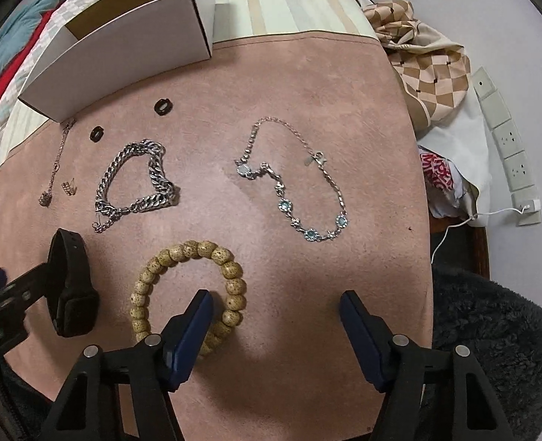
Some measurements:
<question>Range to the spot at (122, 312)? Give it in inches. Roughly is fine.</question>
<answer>5 inches</answer>
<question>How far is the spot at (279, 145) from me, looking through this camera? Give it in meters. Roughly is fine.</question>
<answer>0.13 meters</answer>
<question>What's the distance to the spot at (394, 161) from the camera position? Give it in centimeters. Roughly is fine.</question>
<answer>13 centimeters</answer>
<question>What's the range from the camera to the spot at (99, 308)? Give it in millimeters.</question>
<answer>120 millimeters</answer>
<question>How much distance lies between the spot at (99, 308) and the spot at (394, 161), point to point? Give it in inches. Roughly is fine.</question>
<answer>9 inches</answer>
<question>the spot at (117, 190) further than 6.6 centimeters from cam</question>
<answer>yes</answer>
